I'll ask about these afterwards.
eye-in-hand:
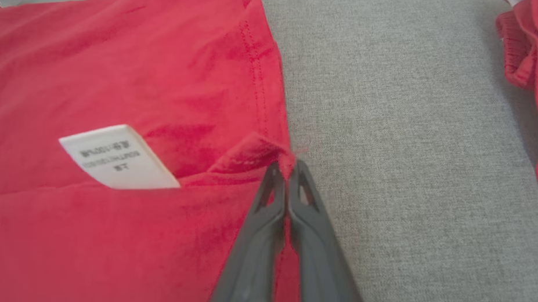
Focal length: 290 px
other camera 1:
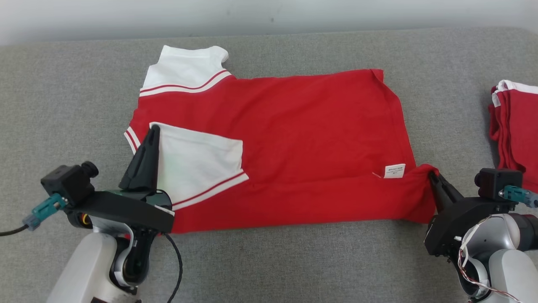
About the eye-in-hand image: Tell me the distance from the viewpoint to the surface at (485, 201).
About 128 mm from the camera.
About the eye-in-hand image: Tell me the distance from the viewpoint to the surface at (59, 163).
It's roughly 175 mm from the lens.
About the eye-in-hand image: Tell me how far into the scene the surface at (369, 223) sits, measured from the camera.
I'd estimate 132 mm.
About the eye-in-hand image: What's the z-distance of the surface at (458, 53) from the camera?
The depth is 177 mm.
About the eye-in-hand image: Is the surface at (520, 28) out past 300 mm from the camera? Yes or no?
No.
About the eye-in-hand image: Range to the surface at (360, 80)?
About 175 mm from the camera.
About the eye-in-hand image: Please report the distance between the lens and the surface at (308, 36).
It's about 202 mm away.
